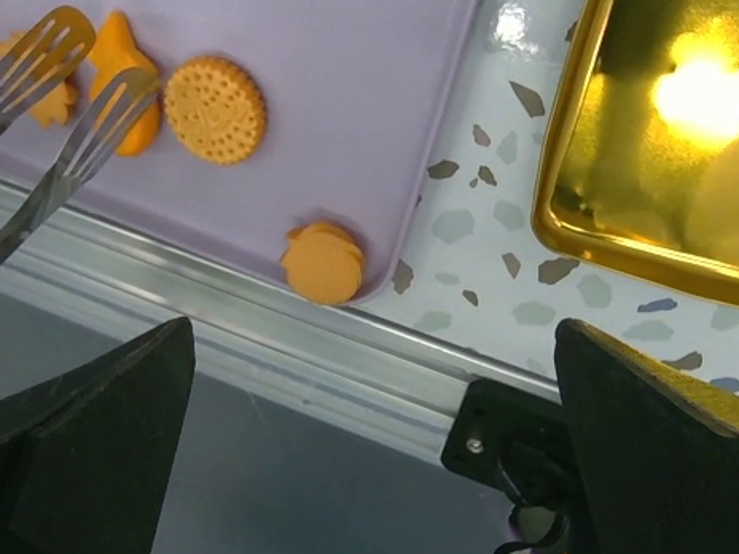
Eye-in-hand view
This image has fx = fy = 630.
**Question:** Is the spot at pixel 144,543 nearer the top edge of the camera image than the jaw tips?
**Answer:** No.

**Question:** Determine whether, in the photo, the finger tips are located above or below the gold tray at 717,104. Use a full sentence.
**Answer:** In the photo, the finger tips are below the gold tray at 717,104.

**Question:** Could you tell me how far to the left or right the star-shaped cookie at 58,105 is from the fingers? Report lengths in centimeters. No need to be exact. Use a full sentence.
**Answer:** The lateral offset of the star-shaped cookie at 58,105 from the gripper fingertips is 15 centimeters left.

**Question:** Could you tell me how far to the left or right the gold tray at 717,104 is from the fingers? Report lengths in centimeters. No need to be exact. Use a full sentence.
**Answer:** The lateral offset of the gold tray at 717,104 from the gripper fingertips is 12 centimeters right.

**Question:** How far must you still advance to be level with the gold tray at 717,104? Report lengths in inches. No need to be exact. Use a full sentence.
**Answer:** The fingertips would draw even with the gold tray at 717,104 after a forward move of 4 inches.

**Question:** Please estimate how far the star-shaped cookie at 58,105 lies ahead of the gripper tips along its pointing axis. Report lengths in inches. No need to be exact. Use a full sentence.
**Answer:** The star-shaped cookie at 58,105 lies ahead of the gripper tips, along the gripper axis, by 6 inches.

